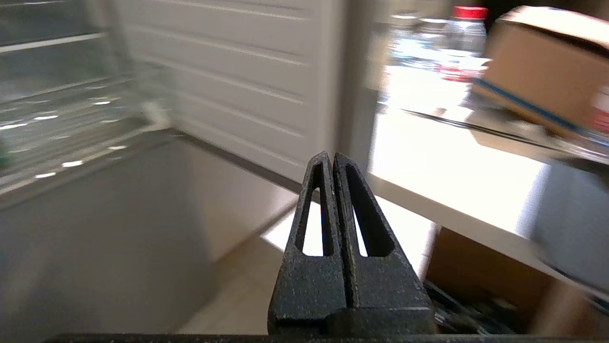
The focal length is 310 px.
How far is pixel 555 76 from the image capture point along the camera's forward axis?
0.585m

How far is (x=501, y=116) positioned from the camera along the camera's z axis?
2.125 ft

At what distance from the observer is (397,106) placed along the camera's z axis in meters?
0.707

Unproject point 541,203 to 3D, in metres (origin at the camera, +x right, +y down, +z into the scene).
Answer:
(0.332, 0.045, 0.431)

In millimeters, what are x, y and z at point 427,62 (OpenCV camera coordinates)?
(264, -236, 665)

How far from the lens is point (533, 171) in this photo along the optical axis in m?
0.491

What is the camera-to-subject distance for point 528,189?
45.7 centimetres

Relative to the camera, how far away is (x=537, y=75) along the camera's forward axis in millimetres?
598

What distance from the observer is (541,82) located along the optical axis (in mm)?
601

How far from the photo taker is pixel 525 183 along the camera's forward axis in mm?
470
